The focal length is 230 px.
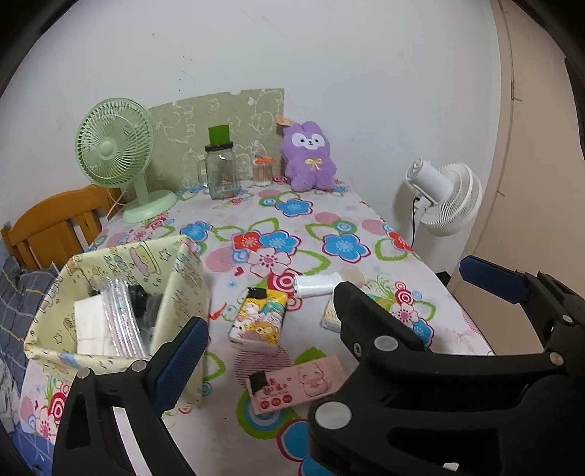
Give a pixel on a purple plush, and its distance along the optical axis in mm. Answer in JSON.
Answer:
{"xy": [308, 157], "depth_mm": 532}

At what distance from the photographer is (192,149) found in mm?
558

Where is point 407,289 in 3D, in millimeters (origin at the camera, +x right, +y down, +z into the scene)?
(159, 47, 286)

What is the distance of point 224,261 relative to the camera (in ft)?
1.11

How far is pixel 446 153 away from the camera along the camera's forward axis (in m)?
0.72

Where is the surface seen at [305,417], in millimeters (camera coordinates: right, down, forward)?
(9, 143, 163)

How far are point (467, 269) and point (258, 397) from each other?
0.20 meters

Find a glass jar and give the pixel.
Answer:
(219,172)

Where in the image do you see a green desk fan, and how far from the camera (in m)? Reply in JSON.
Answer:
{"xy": [115, 147], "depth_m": 0.311}

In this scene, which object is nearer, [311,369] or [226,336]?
[311,369]

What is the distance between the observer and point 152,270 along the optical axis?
0.23 metres

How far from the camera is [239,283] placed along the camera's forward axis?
0.30 m

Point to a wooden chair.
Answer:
(55,227)

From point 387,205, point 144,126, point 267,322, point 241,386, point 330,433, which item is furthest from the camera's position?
point 387,205

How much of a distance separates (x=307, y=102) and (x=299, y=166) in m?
0.22

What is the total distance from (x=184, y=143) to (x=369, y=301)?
674 millimetres

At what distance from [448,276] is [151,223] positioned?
1.54 m

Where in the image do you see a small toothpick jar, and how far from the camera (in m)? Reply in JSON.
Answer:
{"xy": [263, 171], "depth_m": 0.572}

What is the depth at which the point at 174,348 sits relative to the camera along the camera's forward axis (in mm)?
78

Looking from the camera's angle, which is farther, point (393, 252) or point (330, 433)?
point (393, 252)

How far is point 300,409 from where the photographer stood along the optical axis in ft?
0.56

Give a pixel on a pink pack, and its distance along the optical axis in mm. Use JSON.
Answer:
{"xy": [295, 385], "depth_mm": 181}

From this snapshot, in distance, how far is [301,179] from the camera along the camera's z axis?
542 millimetres
